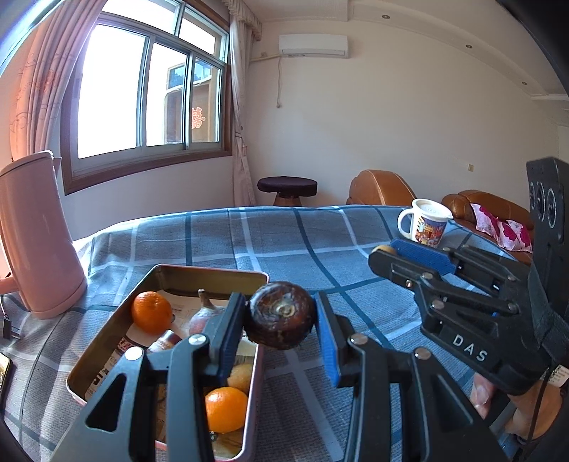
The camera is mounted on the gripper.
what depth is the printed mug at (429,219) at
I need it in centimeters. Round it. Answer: 37 cm or so.
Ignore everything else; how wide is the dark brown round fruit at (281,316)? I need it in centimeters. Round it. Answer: Around 3 cm across.
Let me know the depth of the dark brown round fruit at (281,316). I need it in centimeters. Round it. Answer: Its depth is about 10 cm.
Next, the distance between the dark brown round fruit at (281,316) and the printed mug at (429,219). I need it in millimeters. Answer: Somewhere around 416 mm.
